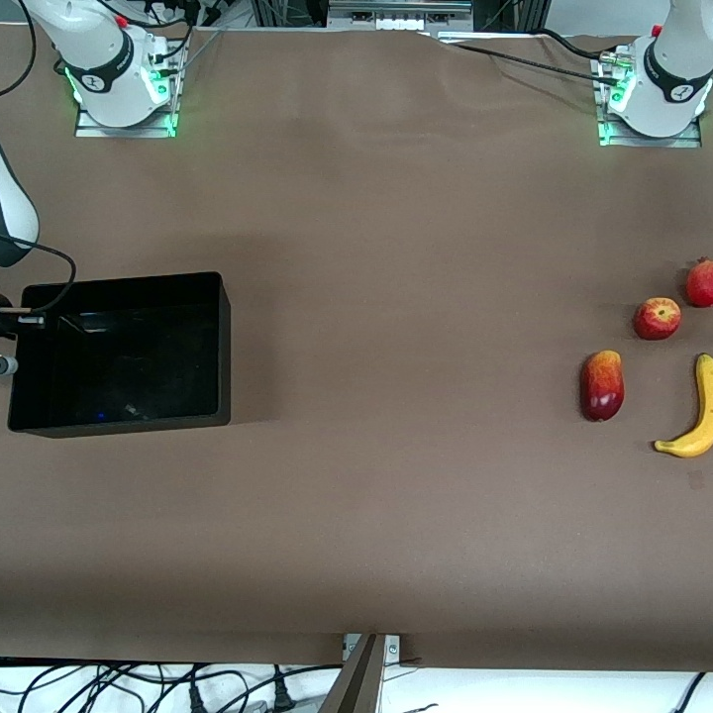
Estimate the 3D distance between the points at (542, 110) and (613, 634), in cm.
95.4
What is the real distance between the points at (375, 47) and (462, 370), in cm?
70.3
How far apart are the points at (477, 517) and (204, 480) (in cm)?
44.3
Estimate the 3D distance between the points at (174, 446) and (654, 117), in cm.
105.6
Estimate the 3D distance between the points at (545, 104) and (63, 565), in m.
1.190
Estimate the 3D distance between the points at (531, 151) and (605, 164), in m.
0.143
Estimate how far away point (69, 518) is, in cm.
102.6
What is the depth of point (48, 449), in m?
1.061
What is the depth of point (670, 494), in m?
1.038
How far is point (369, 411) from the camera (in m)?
1.080
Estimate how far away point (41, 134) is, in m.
1.258
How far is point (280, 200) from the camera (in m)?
1.213
